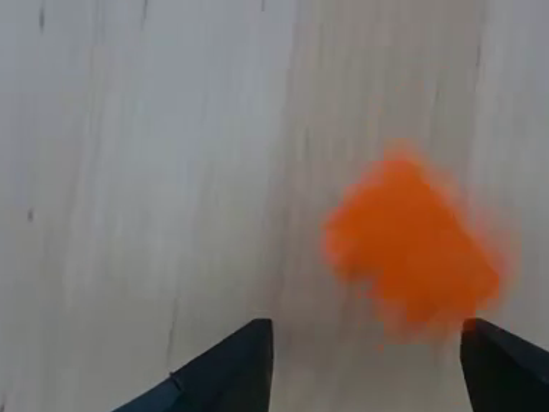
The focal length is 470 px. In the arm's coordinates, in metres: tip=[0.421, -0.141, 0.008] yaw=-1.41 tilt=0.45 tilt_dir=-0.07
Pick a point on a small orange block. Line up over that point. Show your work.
Small orange block: pixel (413, 259)
Spot straight below the gripper: (357, 342)
Gap right in the picture: about 0.014 m
Gap up in the picture: about 0.021 m
Picture right, in the arm's axes = (cos(yaw), sin(yaw)) = (cos(-1.41), sin(-1.41)) = (0.160, -0.987)
Picture up, in the arm's axes = (-sin(yaw), cos(yaw)) = (0.987, 0.160)
Move = gap right * picture right + gap up * picture up = 0.014 * (0.160, -0.987) + 0.021 * (0.987, 0.160) = (0.023, -0.010) m
Target = tip + move = (0.421, -0.141) + (0.023, -0.010) = (0.444, -0.151) m
Length of the move = sqrt(0.023^2 + (-0.010)^2) = 0.025 m
Lined up already (within 0.02 m)? 0.025 >= 0.02, so no
